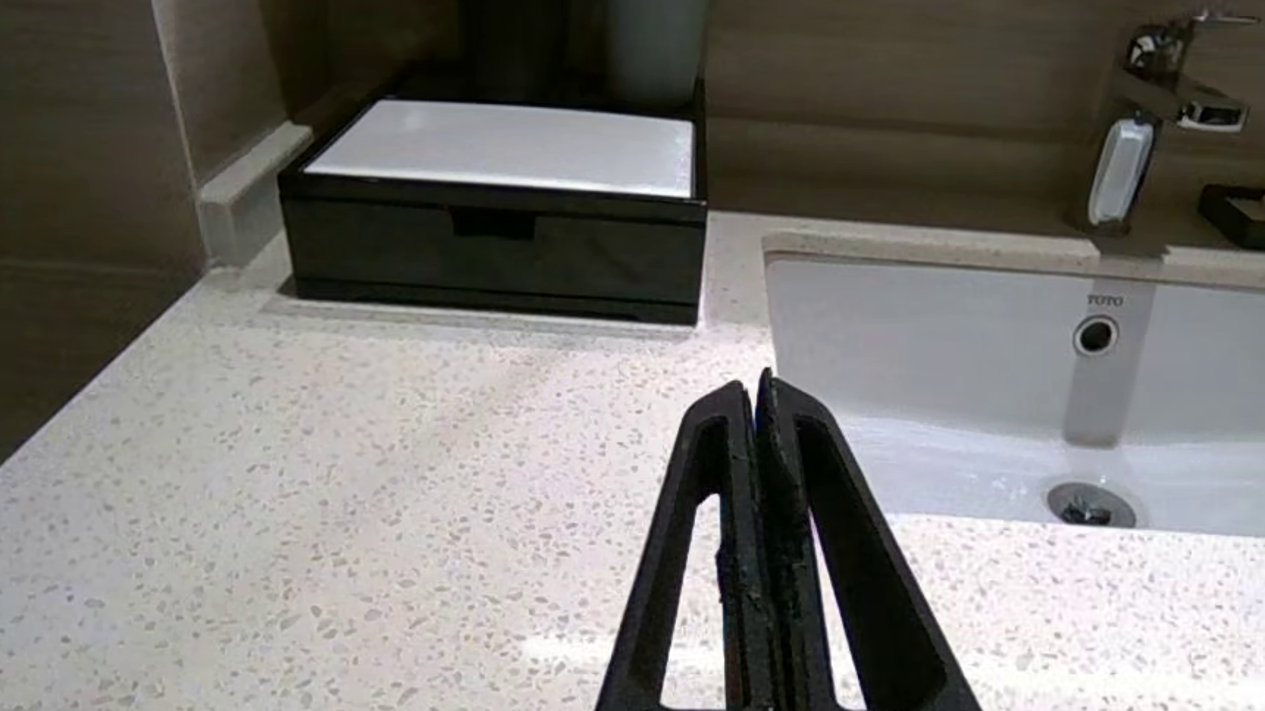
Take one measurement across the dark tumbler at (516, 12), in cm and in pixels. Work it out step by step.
Actual span ≈ 6.7 cm
Endpoints: (460, 12), (569, 12)
Span in pixels = 569 - 460 = 109 px
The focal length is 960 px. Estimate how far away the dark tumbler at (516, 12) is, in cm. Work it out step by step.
Distance from the camera = focal length × actual span / span in pixels = 960 × 6.7 / 109 = 59.0 cm
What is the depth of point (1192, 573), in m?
0.369
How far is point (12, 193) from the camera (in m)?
0.508
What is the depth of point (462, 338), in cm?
48.5
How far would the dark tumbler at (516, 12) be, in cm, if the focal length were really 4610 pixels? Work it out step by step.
Distance from the camera = focal length × actual span / span in pixels = 4610 × 6.7 / 109 = 283.4 cm
